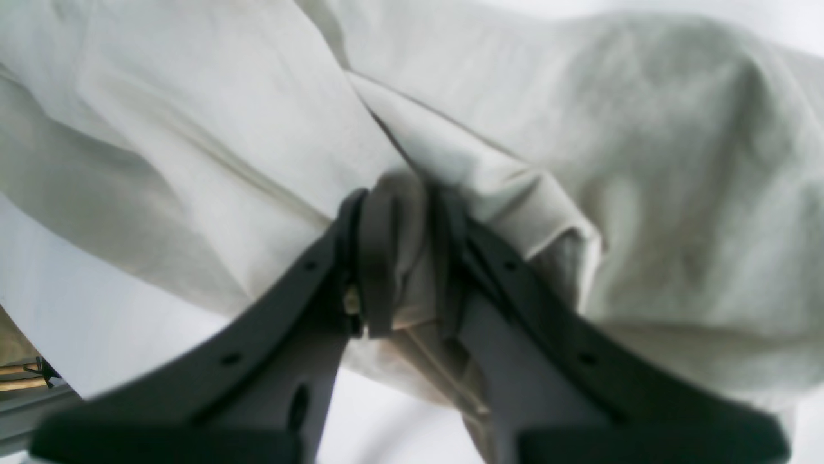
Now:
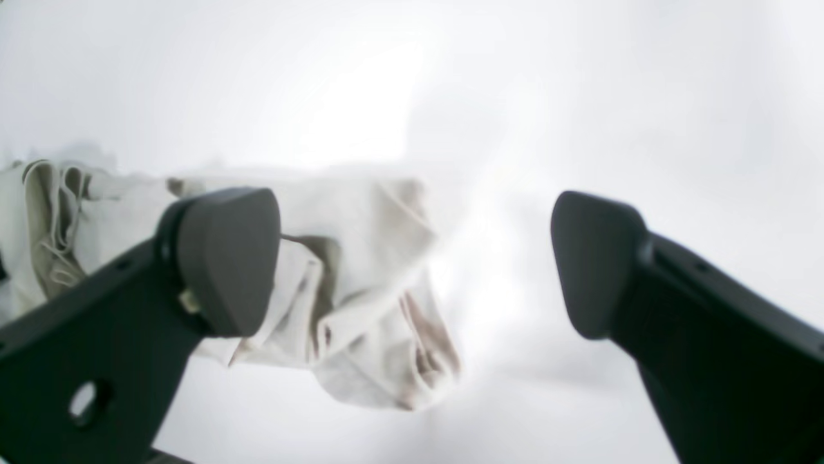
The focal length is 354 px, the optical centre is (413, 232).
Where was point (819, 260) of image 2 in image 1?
out of view
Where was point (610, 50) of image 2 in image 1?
out of view
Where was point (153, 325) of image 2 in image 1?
on the gripper
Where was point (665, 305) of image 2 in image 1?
on the gripper
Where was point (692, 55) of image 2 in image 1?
out of view
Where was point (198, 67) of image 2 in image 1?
out of view
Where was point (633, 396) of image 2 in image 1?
out of view
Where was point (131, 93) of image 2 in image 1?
out of view
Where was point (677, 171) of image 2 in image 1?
out of view
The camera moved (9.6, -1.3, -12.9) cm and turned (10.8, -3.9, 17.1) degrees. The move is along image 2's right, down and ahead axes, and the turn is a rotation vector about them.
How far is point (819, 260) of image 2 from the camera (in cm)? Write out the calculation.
Same point in image 1: out of view, so can't triangulate
Estimated depth ≈ 13.5 cm
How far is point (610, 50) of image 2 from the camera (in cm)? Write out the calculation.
Same point in image 1: out of view, so can't triangulate
Estimated depth ≈ 16.4 cm
